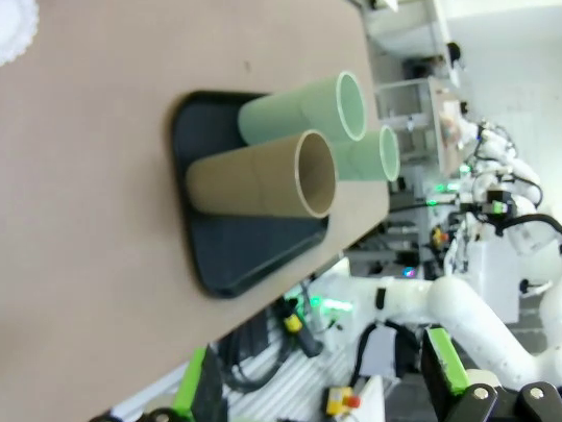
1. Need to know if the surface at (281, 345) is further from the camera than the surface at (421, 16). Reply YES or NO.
NO
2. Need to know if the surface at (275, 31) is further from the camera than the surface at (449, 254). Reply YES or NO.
NO
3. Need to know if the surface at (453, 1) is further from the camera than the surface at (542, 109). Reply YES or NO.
NO
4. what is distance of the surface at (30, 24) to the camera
~0.27 m
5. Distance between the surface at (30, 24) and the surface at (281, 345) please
~0.78 m
